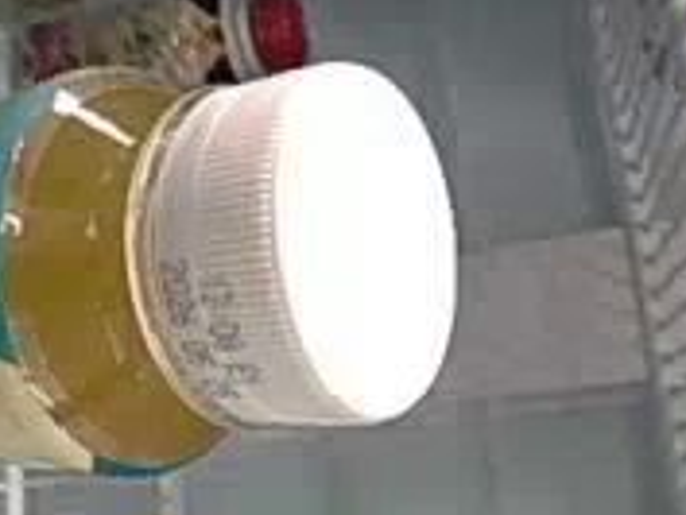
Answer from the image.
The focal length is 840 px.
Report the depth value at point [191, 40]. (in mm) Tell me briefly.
The camera sees point [191, 40] at a depth of 366 millimetres.

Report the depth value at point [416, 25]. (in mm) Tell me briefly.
The camera sees point [416, 25] at a depth of 530 millimetres.

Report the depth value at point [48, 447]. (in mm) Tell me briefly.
The camera sees point [48, 447] at a depth of 101 millimetres.

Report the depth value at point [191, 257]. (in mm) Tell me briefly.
The camera sees point [191, 257] at a depth of 85 millimetres.

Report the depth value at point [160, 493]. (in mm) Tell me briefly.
The camera sees point [160, 493] at a depth of 493 millimetres.

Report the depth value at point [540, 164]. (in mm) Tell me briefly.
The camera sees point [540, 164] at a depth of 506 millimetres.

